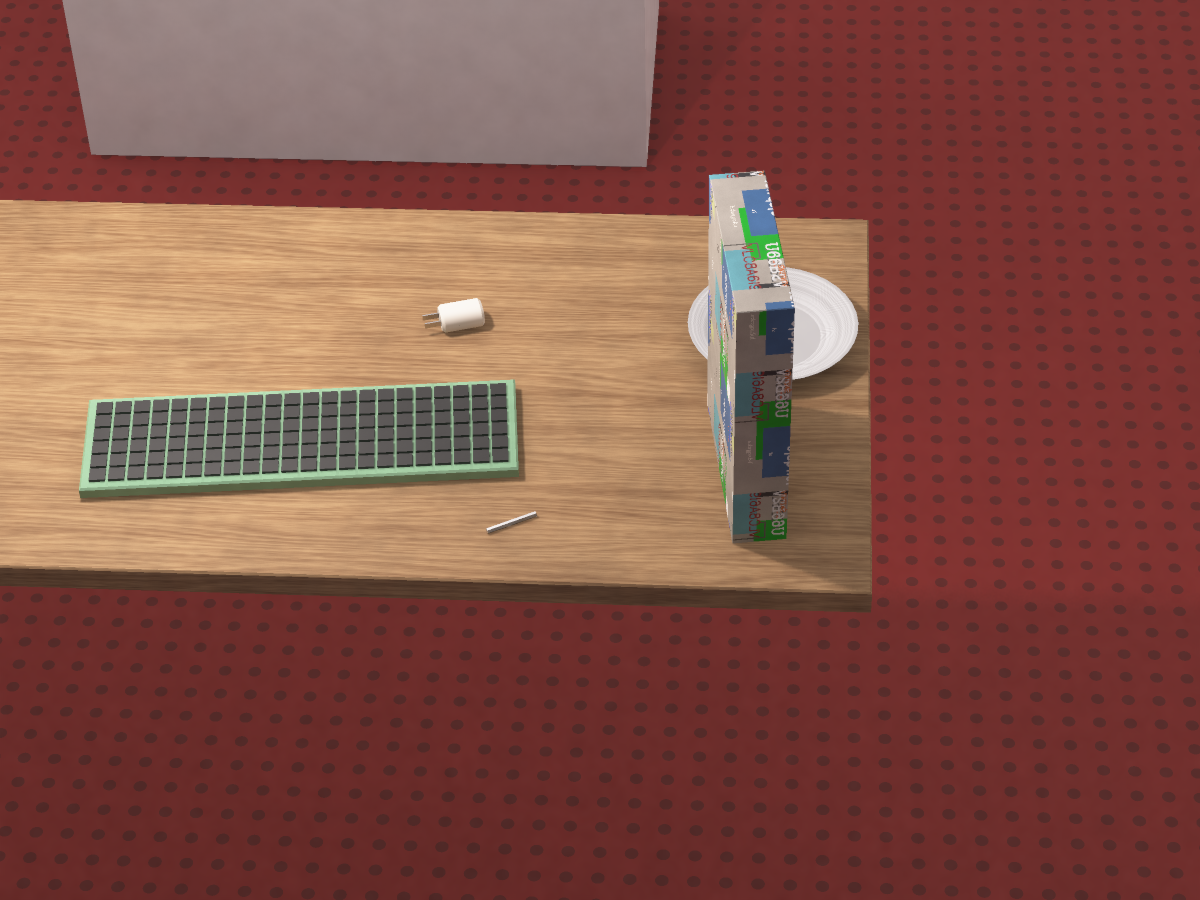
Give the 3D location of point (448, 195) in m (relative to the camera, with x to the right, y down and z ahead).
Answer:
(-0.231, -0.388, 4.365)

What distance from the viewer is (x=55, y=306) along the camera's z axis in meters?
3.036

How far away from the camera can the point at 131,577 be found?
276.9cm

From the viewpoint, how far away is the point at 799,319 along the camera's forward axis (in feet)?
9.813

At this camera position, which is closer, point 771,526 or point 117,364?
point 771,526

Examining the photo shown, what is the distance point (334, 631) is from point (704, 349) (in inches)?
38.61

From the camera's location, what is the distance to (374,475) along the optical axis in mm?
2829

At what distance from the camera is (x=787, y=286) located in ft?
8.469

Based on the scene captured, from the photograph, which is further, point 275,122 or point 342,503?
point 275,122

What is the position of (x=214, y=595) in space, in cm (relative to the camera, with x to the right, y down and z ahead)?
(-51.0, 19.2, 378.8)

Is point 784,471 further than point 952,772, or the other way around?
point 952,772

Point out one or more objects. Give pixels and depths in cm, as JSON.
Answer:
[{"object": "charger", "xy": [457, 315], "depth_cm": 297.9}]

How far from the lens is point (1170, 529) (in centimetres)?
383.7

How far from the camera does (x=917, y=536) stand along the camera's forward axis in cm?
383.8

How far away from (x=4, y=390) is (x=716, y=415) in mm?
738

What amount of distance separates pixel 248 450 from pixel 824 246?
0.671m

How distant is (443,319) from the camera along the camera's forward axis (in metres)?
2.977

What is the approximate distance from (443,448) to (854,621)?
40.73 inches
